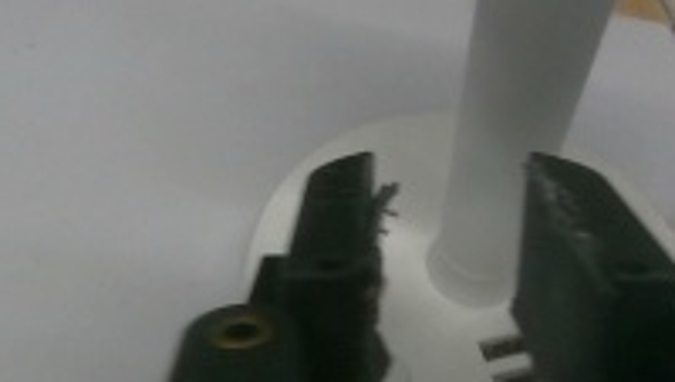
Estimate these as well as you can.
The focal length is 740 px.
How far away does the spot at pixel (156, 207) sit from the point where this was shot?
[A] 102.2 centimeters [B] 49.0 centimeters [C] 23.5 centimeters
[C]
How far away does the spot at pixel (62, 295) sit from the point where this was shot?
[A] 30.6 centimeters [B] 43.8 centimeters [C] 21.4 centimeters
[C]
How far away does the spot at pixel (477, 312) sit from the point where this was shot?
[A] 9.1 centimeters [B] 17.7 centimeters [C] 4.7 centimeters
[B]
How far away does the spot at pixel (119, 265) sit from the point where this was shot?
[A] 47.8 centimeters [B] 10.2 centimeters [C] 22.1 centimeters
[C]
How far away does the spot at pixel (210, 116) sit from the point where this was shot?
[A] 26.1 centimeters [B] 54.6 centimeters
[A]
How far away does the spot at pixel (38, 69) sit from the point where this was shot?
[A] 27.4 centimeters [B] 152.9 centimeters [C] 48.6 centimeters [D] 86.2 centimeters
[A]
